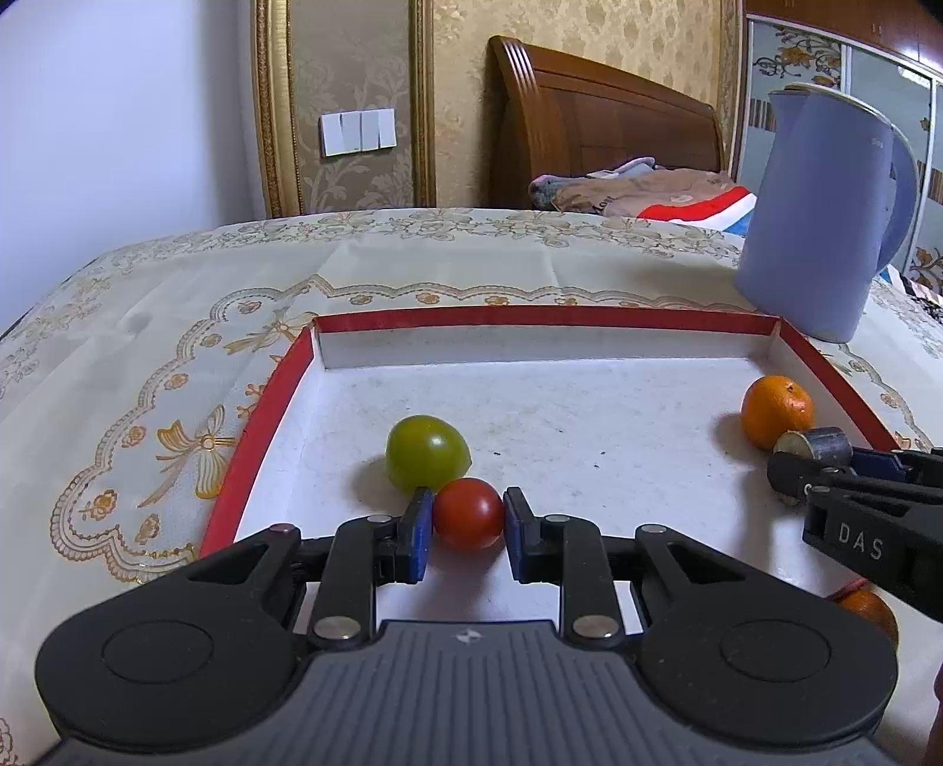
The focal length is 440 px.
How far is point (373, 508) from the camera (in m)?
0.177
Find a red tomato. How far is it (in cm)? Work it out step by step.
Location: (466, 509)
Endpoints: (467, 478), (467, 550)
Apparent size = 550 - 478 = 72 px
Actual size ≈ 2.4 cm
Depth = focal length · actual size / apparent size = 440 · 2.4 / 72 = 14.7 cm
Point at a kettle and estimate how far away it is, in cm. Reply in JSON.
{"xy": [817, 246], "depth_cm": 28.1}
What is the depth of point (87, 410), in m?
0.219
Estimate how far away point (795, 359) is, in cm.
23.9
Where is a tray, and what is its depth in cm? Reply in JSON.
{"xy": [610, 413], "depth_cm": 22.4}
